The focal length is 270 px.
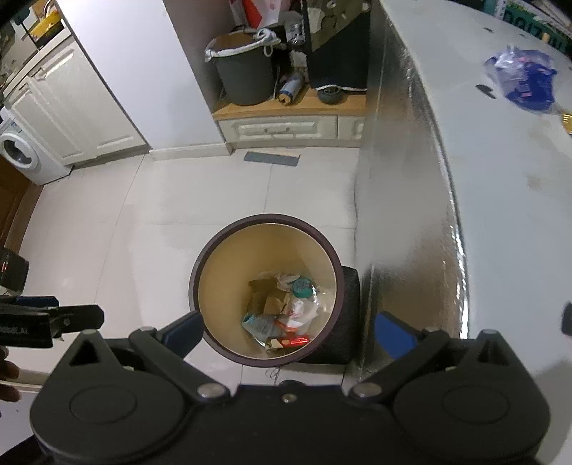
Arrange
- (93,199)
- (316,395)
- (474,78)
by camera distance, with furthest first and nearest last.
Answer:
(93,199) → (474,78) → (316,395)

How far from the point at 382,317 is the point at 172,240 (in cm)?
108.4

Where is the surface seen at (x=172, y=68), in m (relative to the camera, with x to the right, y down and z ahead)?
(-0.435, -0.654, 0.735)

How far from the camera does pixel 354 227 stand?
3.173ft

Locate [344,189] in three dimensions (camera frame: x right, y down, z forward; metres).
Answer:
(0.210, -0.235, 1.035)

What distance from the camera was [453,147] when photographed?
17.7cm

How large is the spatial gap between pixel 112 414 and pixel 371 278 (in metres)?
0.514

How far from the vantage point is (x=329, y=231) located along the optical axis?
0.975 m

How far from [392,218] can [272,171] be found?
2.736 ft

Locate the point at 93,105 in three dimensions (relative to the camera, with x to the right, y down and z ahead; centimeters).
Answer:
(-95.1, -68.2, 87.4)

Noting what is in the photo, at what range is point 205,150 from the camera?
1.164 metres

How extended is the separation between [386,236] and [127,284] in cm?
106.7

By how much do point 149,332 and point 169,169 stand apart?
133.7 centimetres

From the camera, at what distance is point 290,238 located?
19.00 inches

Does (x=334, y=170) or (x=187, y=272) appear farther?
(x=334, y=170)

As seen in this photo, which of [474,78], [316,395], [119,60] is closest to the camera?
[316,395]

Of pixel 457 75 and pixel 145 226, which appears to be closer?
pixel 457 75

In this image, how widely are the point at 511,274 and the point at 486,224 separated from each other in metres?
0.039

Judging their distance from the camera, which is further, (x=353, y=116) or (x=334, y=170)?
(x=334, y=170)

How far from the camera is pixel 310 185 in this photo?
106.3cm

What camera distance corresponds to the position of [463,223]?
0.152m

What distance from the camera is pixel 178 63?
0.718m

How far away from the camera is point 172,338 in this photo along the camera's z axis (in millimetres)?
92
